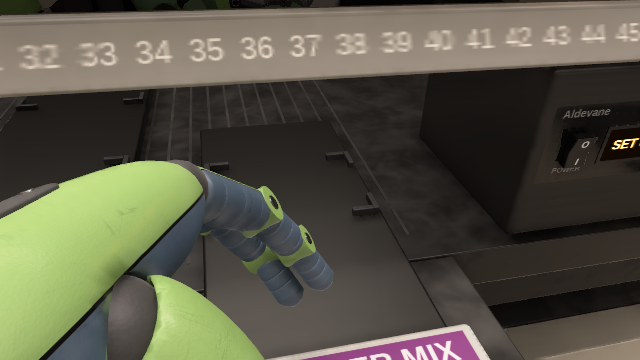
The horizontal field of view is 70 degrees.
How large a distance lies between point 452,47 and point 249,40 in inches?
4.41

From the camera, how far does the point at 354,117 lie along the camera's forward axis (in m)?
0.588

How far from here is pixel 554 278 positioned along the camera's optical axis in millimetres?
502

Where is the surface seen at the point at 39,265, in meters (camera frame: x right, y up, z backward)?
(-0.040, -0.012, -0.065)

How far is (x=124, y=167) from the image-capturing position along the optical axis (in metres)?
0.106

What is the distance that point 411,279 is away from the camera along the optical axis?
0.320m

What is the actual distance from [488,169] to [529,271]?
97 millimetres

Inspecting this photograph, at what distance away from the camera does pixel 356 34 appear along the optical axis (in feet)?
0.802

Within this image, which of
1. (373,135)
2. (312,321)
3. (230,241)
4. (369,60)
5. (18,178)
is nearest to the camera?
(230,241)

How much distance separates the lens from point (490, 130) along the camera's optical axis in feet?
1.302

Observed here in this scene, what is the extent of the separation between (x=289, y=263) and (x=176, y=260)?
109 mm

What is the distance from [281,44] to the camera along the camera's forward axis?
0.776 feet

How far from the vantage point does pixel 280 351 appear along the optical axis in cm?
26.7

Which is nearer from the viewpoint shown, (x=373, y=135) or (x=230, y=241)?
(x=230, y=241)

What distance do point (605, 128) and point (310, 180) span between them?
242 mm

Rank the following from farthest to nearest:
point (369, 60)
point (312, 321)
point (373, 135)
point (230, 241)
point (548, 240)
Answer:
point (373, 135) → point (548, 240) → point (312, 321) → point (369, 60) → point (230, 241)

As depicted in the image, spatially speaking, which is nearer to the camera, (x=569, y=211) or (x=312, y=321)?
(x=312, y=321)

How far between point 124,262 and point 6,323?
24mm

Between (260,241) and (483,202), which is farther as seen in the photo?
(483,202)

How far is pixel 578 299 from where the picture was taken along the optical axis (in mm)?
562

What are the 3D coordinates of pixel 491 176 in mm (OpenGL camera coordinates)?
(150, 3, -402)

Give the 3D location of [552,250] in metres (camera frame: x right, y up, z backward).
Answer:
(0.200, -0.061, -0.396)

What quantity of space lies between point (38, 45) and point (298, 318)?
204 mm
